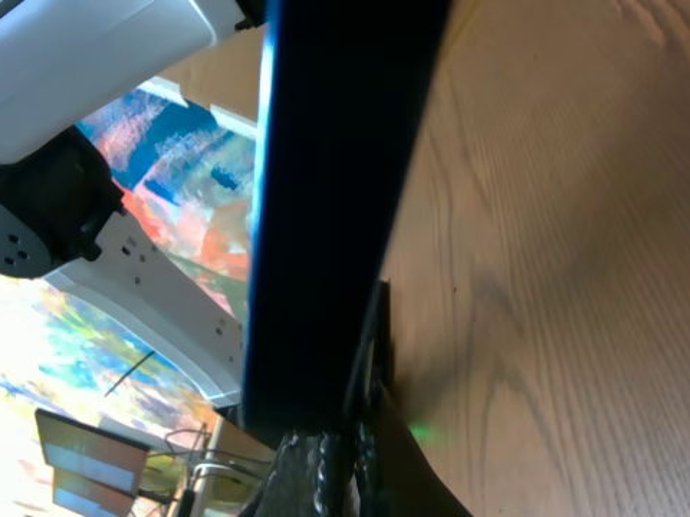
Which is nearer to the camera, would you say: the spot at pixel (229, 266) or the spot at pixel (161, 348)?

The spot at pixel (161, 348) is the nearer one.

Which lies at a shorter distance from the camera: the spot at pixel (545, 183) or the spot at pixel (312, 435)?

Pretty sure it's the spot at pixel (312, 435).

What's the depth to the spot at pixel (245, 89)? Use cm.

The camera is 83.5 centimeters from the spot at pixel (245, 89).

